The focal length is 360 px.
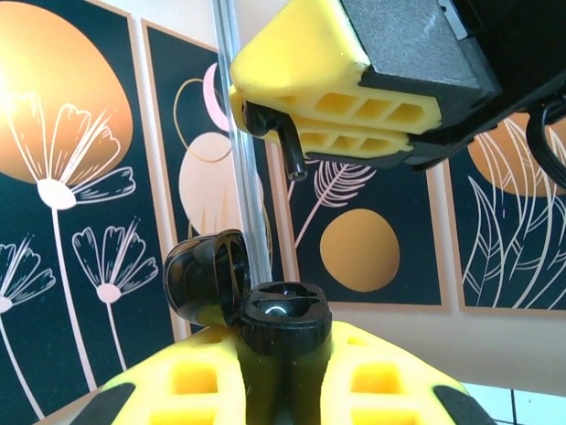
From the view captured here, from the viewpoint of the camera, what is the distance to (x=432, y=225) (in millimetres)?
702

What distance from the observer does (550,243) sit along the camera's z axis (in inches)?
23.94

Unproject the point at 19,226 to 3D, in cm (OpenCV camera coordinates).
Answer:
(-35.0, 1.8, 47.2)

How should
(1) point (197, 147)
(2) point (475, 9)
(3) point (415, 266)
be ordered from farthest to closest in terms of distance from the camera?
(1) point (197, 147) > (3) point (415, 266) > (2) point (475, 9)

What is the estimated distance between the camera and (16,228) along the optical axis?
1.538 feet

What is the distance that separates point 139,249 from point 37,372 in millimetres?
228

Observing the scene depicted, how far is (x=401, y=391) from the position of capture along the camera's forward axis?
0.07m

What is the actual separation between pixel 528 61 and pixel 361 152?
57mm

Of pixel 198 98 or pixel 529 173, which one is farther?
pixel 198 98

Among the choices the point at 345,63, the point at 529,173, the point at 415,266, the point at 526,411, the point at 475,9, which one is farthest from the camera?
the point at 415,266

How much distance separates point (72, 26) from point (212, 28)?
37.2 centimetres

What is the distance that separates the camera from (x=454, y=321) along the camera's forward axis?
27.38 inches

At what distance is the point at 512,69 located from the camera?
0.360 ft

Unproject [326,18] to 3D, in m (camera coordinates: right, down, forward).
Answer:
(0.012, -0.053, 0.097)

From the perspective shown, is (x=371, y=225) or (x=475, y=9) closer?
(x=475, y=9)

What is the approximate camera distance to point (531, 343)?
24.99 inches

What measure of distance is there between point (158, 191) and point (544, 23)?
65.3 centimetres

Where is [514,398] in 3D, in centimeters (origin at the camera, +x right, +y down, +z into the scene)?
(36.2, 29.2, 56.5)

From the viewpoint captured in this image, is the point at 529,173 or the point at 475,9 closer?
the point at 475,9

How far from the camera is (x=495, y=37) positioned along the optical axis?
4.44 inches

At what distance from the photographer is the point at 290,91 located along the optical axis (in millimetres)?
101

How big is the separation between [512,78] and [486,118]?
0.048 ft

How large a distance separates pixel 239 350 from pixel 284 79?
0.07m
